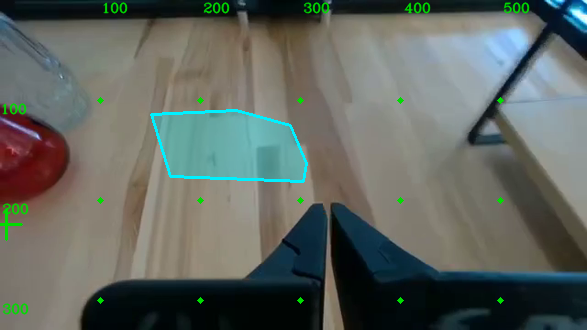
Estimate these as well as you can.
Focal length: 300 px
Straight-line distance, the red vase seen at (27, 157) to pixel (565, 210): 14.5 in.
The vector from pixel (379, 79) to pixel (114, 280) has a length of 11.9 in.
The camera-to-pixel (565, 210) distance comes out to 7.7 in.
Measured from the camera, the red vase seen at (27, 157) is 8.1 in away.
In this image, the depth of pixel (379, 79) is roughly 12.9 in.
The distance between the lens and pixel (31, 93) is 9.4 in.
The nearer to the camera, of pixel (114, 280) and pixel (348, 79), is pixel (114, 280).
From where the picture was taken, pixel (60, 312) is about 7.2 in away.
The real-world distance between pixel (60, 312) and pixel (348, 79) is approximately 12.2 in.
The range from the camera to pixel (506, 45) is 14.9 in.
